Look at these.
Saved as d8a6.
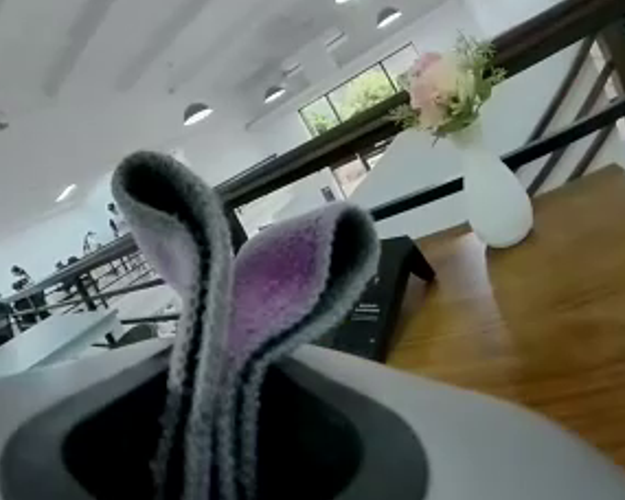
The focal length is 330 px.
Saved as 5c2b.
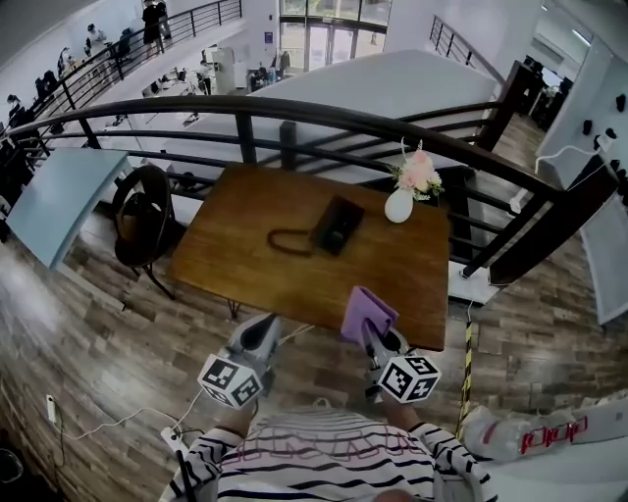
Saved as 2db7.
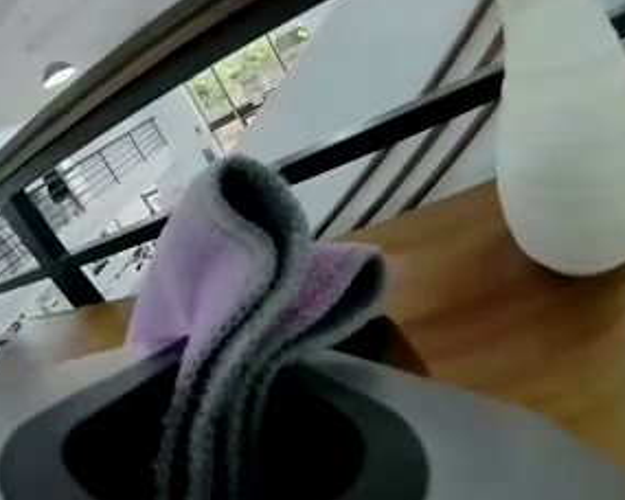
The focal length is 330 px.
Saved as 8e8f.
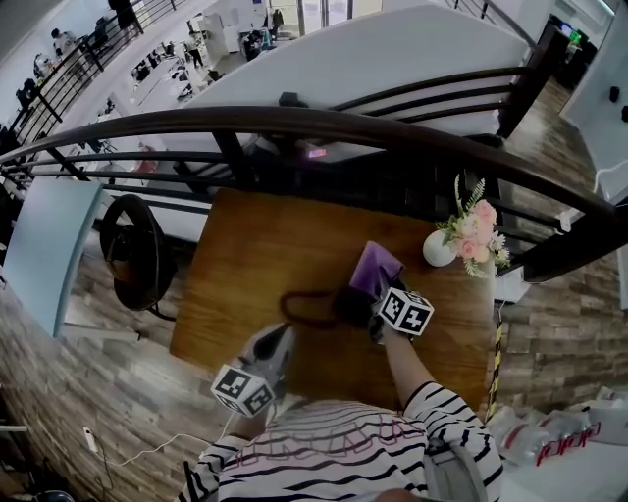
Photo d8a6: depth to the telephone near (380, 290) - 541 mm
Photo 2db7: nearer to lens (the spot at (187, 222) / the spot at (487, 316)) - The spot at (187, 222)
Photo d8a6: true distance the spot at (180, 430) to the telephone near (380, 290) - 484 mm
